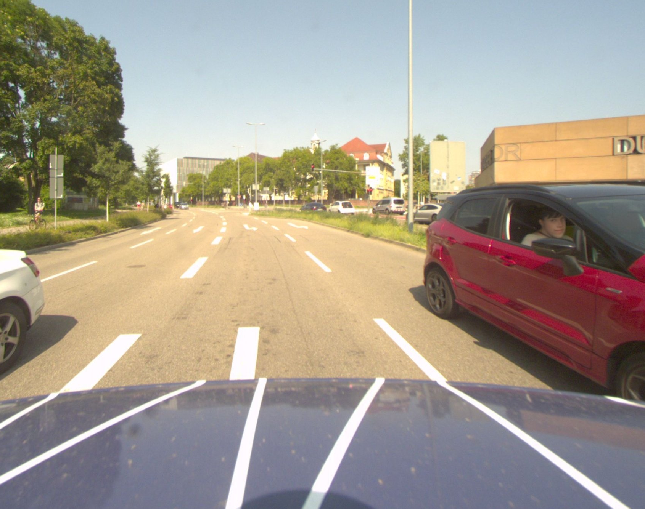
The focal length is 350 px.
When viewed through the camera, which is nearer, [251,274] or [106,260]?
[251,274]

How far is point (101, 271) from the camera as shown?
8165mm

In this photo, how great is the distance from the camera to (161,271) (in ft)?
27.3

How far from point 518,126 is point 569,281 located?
32853 mm

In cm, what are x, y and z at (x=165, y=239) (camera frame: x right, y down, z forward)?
(-736, -62, 1518)

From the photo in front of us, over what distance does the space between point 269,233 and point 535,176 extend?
2432cm

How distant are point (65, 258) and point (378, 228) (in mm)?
11202

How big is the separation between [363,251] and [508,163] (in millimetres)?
25481

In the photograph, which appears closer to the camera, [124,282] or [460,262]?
[460,262]

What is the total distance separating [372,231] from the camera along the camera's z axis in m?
14.3

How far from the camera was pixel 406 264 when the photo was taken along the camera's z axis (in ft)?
30.1

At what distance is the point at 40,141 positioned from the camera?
912 inches

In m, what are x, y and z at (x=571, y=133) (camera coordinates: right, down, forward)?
(18.88, -9.64, 29.75)

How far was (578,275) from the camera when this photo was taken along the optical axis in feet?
9.32

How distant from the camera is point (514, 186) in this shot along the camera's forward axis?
34777mm

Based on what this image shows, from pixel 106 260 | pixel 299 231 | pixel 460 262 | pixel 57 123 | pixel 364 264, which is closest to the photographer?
pixel 460 262

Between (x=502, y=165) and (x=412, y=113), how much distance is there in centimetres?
2148

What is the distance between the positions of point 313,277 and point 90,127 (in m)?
26.2

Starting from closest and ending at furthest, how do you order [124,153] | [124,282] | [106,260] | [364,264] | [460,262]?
[460,262] < [124,282] < [364,264] < [106,260] < [124,153]

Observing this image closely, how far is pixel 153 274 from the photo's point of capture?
7.95 meters

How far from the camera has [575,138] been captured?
2975 centimetres

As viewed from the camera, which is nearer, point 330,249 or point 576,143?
point 330,249

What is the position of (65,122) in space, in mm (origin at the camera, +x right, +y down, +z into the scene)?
(-20844, -10459, 23839)
